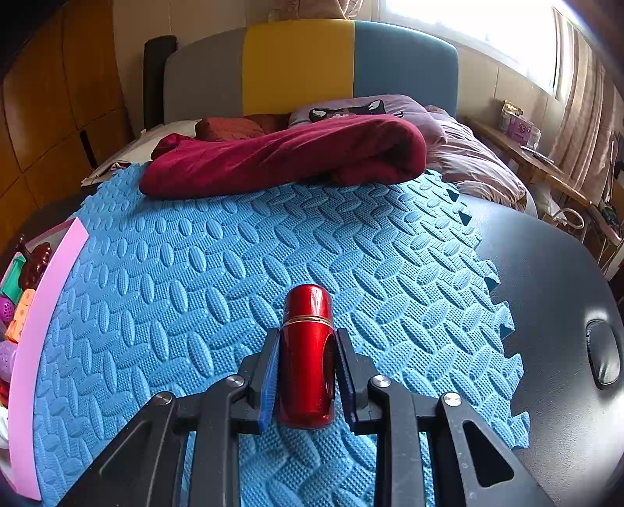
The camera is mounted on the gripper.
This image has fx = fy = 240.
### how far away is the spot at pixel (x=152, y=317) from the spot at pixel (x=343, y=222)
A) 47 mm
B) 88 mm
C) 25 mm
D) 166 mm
D)

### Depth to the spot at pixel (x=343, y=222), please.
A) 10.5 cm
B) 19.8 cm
B)

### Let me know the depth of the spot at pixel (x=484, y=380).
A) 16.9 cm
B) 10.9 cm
B)

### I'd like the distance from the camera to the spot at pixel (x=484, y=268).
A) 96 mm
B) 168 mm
B)

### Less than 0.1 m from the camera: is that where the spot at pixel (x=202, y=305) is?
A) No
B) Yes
A)

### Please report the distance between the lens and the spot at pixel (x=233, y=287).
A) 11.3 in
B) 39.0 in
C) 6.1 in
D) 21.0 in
C)

